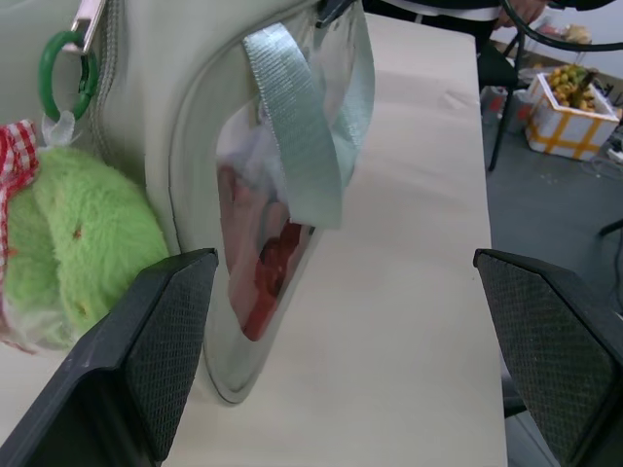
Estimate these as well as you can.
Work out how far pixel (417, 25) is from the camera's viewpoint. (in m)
It's roughly 0.775 metres from the lens.
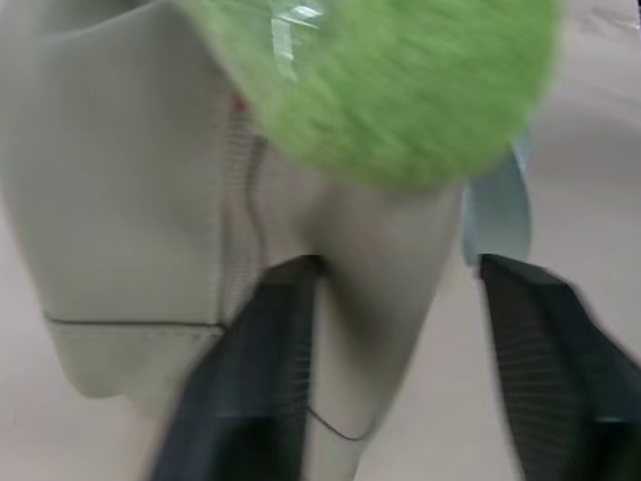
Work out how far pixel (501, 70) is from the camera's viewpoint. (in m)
It's roughly 0.063 metres from the lens.
